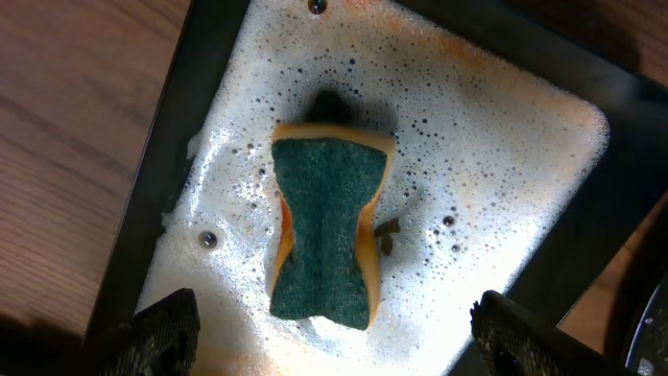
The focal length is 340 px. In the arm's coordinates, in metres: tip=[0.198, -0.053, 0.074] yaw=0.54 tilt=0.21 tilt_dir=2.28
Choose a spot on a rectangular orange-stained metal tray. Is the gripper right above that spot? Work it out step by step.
Rectangular orange-stained metal tray: pixel (490, 157)
Spot straight below the gripper: (337, 239)
Error right in the picture ≈ 0.072 m
Error up in the picture ≈ 0.033 m
Picture right, in the arm's axes = (cos(yaw), sin(yaw)) = (cos(0.54), sin(0.54)) = (0.858, 0.514)
Picture up, in the arm's axes = (-sin(yaw), cos(yaw)) = (-0.514, 0.858)
Move = error right × picture right + error up × picture up = 0.072 × (0.858, 0.514) + 0.033 × (-0.514, 0.858) = (0.045, 0.065) m
Target = tip + move = (0.198, -0.053) + (0.045, 0.065) = (0.243, 0.012) m
Distance to move = √(0.045² + 0.065²) = 0.079 m
Lined up (within 0.02 m)? 0.079 ≥ 0.02, so no
